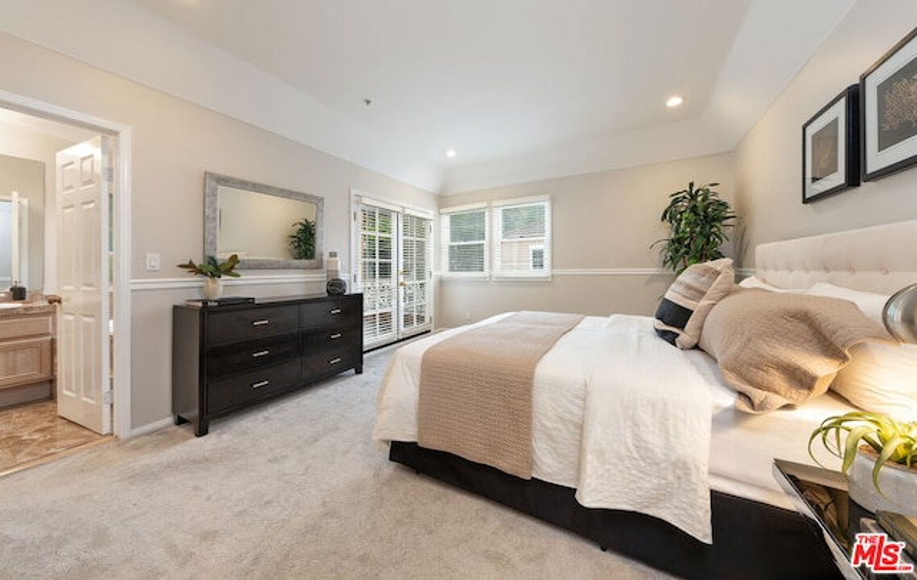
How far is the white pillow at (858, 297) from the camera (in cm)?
119.7
